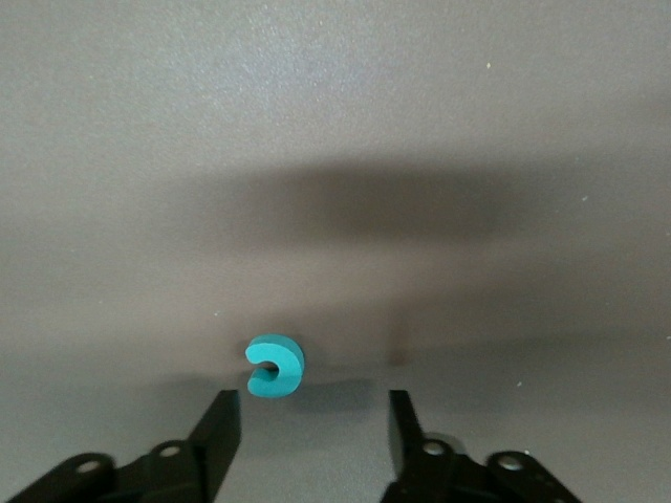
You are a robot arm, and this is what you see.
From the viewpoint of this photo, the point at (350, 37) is 130 millimetres away.
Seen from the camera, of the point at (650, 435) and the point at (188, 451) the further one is the point at (650, 435).
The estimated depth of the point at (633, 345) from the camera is 161 millimetres.
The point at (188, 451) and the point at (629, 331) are 166 millimetres apart.
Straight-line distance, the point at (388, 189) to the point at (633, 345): 118 millimetres.
